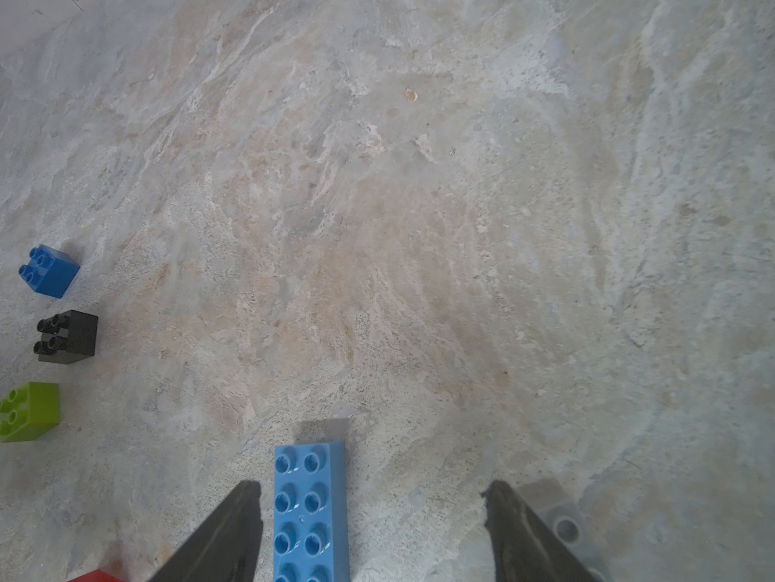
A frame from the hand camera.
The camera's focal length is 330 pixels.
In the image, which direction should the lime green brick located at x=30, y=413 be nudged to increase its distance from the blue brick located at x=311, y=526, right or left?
left
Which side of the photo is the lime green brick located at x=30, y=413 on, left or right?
left
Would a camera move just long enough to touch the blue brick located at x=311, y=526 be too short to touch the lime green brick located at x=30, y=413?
yes
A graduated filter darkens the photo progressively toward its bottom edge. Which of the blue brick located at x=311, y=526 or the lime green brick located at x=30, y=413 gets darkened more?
the blue brick
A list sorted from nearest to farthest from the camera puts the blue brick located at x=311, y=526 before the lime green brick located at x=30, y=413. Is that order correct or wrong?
correct
